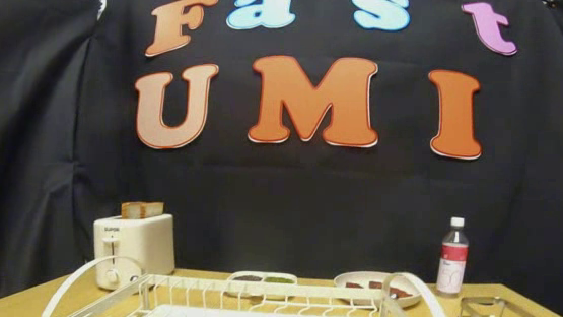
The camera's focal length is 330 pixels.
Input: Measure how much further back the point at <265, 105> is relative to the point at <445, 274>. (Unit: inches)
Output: ~12.9 inches.
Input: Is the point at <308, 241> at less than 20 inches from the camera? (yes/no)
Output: No.
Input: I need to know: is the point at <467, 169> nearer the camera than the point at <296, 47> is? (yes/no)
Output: Yes.
